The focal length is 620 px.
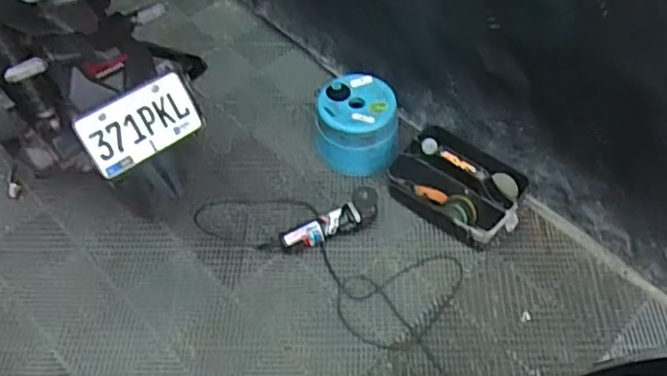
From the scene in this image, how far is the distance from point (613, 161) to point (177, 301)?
3.786 ft

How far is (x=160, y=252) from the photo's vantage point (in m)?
1.697

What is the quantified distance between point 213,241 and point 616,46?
1.123 meters

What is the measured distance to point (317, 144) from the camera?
1.934 meters

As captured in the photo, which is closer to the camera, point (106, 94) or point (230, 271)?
point (106, 94)

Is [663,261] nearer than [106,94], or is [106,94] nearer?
[106,94]

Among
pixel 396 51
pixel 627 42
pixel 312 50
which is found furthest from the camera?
pixel 312 50

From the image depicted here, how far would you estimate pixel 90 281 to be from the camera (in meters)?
1.665

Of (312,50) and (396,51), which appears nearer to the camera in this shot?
(396,51)

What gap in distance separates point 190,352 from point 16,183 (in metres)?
0.777

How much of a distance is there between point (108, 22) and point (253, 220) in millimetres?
693

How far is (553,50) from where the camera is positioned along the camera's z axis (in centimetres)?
140.7

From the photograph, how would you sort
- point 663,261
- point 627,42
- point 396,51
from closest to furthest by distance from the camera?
point 627,42
point 663,261
point 396,51

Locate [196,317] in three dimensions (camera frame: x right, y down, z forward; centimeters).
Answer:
(-34.6, 33.0, 159.9)

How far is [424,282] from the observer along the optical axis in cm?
165.9

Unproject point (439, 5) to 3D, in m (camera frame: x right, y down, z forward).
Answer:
(0.285, -0.490, 1.638)

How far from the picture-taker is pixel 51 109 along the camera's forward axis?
151.0 centimetres

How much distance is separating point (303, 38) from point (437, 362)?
117.3 centimetres

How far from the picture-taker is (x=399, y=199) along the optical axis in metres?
1.765

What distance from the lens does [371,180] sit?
1827 mm

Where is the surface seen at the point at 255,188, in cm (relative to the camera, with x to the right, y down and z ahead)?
(-22.5, 0.1, 182.1)

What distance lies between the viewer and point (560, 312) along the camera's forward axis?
62.51 inches

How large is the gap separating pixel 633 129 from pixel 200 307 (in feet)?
3.732
